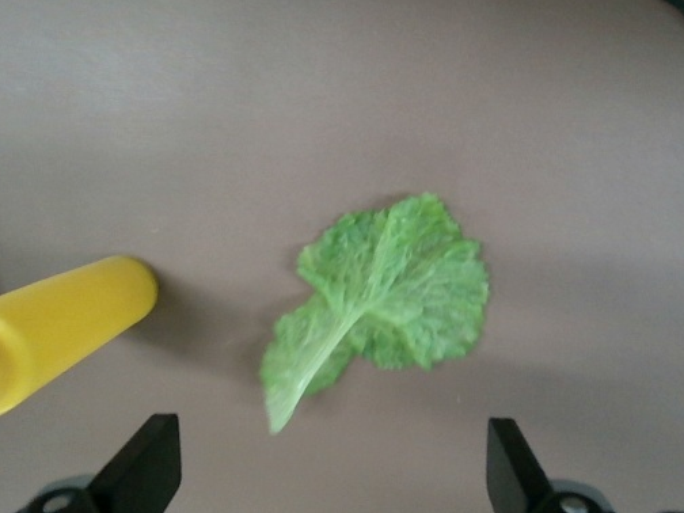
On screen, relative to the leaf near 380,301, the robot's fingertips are lower.
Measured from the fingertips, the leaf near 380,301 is 17 cm away.
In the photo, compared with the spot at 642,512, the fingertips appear higher.
